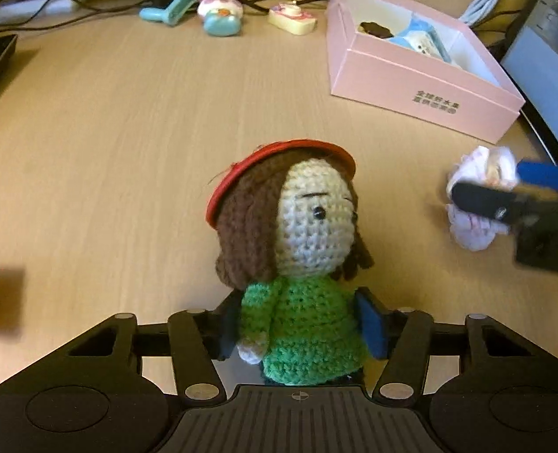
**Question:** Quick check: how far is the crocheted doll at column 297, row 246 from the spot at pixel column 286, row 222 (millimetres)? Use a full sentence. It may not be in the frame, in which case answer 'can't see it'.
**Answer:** The real-world distance between the crocheted doll at column 297, row 246 and the spot at pixel column 286, row 222 is approximately 9 millimeters.

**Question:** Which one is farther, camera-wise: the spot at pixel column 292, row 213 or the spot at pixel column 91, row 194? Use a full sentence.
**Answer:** Between the spot at pixel column 292, row 213 and the spot at pixel column 91, row 194, the one lying at greater depth is the spot at pixel column 91, row 194.

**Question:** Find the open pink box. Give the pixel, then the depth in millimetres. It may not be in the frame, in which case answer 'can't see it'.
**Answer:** column 421, row 87, 261 millimeters

